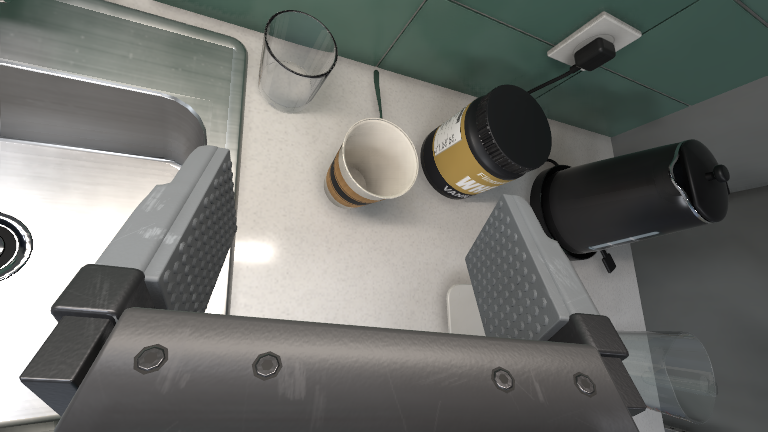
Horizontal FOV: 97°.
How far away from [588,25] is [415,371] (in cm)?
53.5

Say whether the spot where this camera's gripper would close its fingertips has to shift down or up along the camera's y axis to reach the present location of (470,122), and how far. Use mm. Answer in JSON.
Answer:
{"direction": "up", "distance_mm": 115}

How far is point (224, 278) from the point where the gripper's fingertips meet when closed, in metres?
0.298

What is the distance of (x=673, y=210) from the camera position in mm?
463

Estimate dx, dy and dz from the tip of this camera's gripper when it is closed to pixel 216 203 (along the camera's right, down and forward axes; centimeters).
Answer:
(-4.4, -0.2, -2.7)

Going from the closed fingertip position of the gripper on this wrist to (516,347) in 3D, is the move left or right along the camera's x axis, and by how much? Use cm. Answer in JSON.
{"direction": "right", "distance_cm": 3.4}

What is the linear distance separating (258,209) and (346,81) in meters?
0.229

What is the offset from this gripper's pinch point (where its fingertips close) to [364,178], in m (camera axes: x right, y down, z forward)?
(-0.020, -0.050, 0.340)

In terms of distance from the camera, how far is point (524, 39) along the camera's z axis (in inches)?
18.70

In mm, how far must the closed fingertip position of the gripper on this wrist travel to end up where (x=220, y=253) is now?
52

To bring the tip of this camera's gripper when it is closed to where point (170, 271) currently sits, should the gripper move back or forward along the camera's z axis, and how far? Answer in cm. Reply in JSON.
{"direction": "back", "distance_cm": 5.5}

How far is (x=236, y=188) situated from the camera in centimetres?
39.6

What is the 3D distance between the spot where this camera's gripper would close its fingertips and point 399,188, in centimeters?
26.1

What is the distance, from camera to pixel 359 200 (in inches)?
15.26

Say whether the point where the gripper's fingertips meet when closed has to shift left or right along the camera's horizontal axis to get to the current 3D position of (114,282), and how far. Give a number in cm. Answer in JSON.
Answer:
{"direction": "left", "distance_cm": 4.6}

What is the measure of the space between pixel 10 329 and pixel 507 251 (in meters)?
0.583

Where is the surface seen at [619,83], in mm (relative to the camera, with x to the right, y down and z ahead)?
(398, -224, 583)

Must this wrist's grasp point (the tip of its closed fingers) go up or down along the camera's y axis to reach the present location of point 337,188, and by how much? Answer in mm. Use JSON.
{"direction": "up", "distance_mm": 30}

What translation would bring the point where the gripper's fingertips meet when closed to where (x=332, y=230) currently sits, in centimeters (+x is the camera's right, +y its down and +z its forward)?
(-5.9, 2.0, 31.0)

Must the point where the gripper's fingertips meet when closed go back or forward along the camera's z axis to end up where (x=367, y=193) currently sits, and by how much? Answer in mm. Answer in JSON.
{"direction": "forward", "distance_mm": 218}
